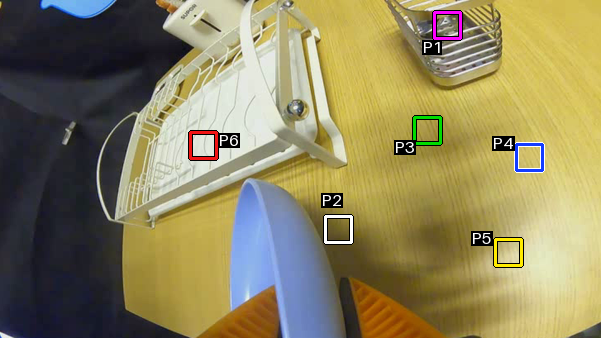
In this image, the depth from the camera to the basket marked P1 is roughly twenty-one centimetres.
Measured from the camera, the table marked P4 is fourteen centimetres away.
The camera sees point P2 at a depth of twenty-two centimetres.
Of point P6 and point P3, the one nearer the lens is point P3.
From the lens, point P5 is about thirteen centimetres away.
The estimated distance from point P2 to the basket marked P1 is twenty-five centimetres.
